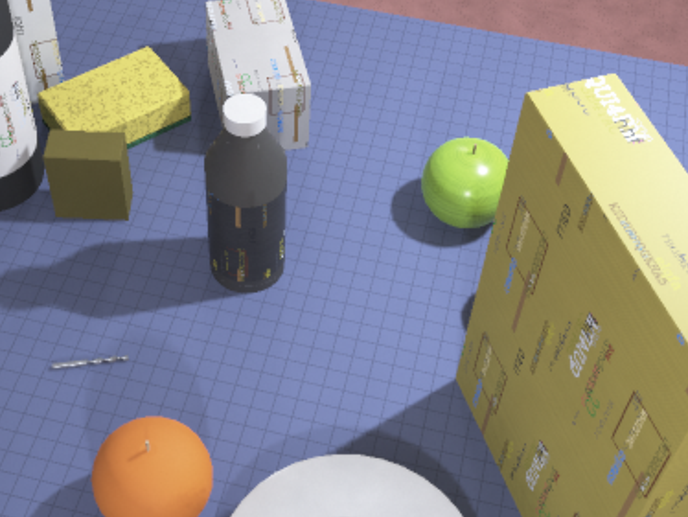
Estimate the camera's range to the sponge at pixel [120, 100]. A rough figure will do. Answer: 99cm.
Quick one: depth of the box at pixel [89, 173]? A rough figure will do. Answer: 91cm.
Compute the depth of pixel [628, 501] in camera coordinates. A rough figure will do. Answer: 64cm.
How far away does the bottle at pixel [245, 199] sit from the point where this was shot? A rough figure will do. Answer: 82cm.
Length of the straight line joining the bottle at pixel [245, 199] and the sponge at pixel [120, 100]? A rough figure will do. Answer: 23cm.
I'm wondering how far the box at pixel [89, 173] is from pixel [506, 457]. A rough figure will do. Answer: 39cm.
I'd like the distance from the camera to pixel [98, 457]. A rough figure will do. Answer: 75cm.
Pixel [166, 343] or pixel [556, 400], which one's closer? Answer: Pixel [556, 400].
